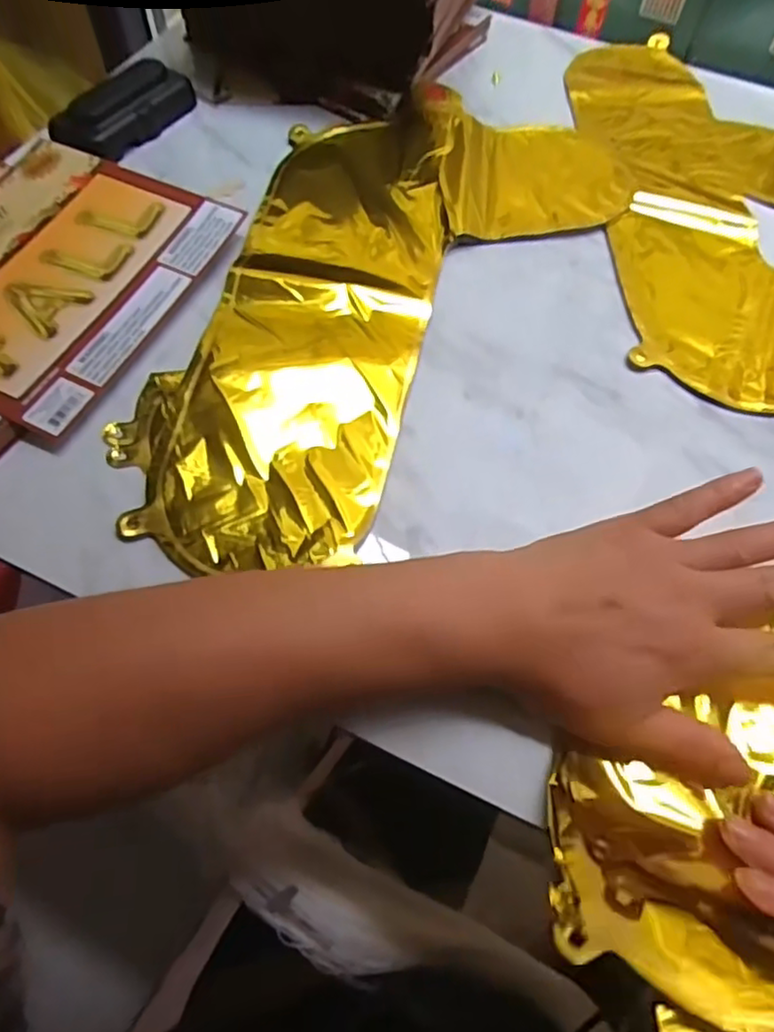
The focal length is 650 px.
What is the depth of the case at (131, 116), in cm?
46.6
